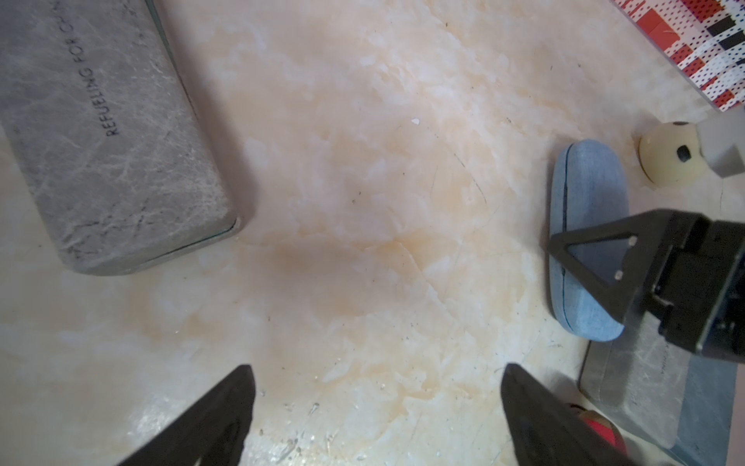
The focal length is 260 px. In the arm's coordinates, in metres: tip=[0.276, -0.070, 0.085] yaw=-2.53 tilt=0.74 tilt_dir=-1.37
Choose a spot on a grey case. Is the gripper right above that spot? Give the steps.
Grey case: pixel (128, 190)
Where the gripper would land: (335, 340)
Offset right in the picture ≈ -0.100 m
Offset up in the picture ≈ 0.070 m
Picture right, in the arm's axes = (cos(yaw), sin(yaw)) = (cos(-2.53), sin(-2.53)) = (-0.819, -0.574)
Picture up, in the arm's axes = (-sin(yaw), cos(yaw)) = (0.574, -0.819)
Move = offset right · picture right + offset up · picture up = -0.100 · (-0.819, -0.574) + 0.070 · (0.574, -0.819) = (0.122, 0.000) m
New position = tip + move = (0.276, -0.070) + (0.122, 0.000) = (0.398, -0.070) m
Distance to move = √(0.122² + 0.000²) = 0.122 m
Lined up (within 0.02 m)? 0.122 ≥ 0.02, so no
